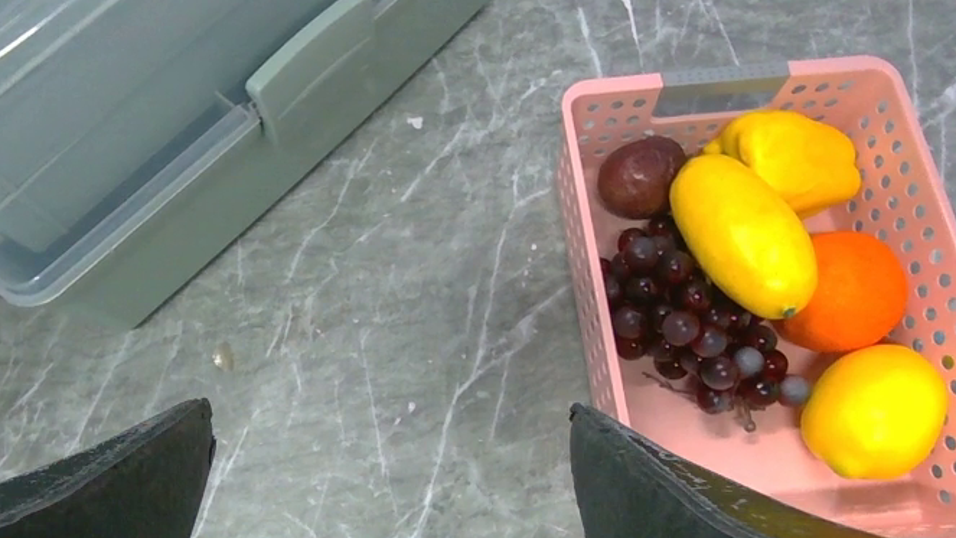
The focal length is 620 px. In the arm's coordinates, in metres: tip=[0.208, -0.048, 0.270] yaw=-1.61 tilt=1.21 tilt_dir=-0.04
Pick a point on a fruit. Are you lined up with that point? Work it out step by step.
Fruit: at (854, 309)
Spot straight below the gripper: (406, 499)
Gap right in the picture ≈ 0.261 m
Gap up in the picture ≈ 0.103 m
Picture right, in the arm's axes = (cos(yaw), sin(yaw)) = (cos(-1.61), sin(-1.61)) = (-0.039, -0.999)
Picture up, in the arm's axes = (-sin(yaw), cos(yaw)) = (0.999, -0.039)
Move = gap right × picture right + gap up × picture up = 0.261 × (-0.039, -0.999) + 0.103 × (0.999, -0.039) = (0.093, -0.265) m
Goal = tip + move = (0.208, -0.048) + (0.093, -0.265) = (0.301, -0.313) m
Length of the move = √(0.093² + (-0.265)²) = 0.281 m
Lined up (within 0.02 m)? 0.281 ≥ 0.02, so no
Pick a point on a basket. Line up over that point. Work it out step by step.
Basket: at (952, 509)
Spot straight below the gripper: (406, 499)
Gap right in the picture ≈ 0.318 m
Gap up in the picture ≈ -0.008 m
Picture right, in the arm's axes = (cos(yaw), sin(yaw)) = (cos(-1.61), sin(-1.61)) = (-0.039, -0.999)
Picture up, in the arm's axes = (-sin(yaw), cos(yaw)) = (0.999, -0.039)
Move = gap right × picture right + gap up × picture up = 0.318 × (-0.039, -0.999) + (-0.008) × (0.999, -0.039) = (-0.020, -0.317) m
Goal = tip + move = (0.208, -0.048) + (-0.020, -0.317) = (0.188, -0.365) m
Length of the move = √((-0.020)² + (-0.317)²) = 0.318 m
Lined up before the move (within 0.02 m)? 0.318 ≥ 0.02, so no
